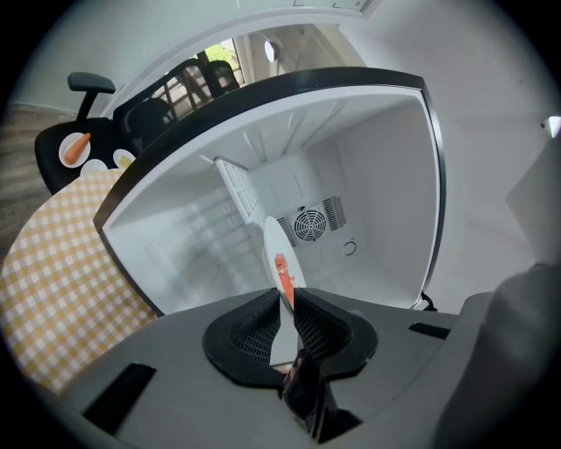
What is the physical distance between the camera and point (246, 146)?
11.7 centimetres

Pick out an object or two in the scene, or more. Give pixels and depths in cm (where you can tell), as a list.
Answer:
- food (281,274)
- round fan vent (309,225): 32.1 cm
- chair (53,163)
- plate (271,241)

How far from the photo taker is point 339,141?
25.4 cm

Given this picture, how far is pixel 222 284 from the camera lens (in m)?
0.289

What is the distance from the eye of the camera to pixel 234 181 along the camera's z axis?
13.8 cm

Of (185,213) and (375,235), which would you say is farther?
(375,235)

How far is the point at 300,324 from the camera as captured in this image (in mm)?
98

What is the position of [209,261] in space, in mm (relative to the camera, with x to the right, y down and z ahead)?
(-172, 91, 279)

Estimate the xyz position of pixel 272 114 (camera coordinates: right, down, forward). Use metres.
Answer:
(-0.008, -0.076, 0.078)

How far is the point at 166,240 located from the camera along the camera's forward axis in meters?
0.186

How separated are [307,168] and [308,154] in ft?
0.102

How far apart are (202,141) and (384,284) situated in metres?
0.413

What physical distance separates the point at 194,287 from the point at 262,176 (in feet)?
0.864

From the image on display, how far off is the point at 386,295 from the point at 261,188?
14.88 inches

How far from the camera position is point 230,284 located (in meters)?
0.317

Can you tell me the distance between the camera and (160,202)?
139 mm

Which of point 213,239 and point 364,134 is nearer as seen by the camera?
point 364,134
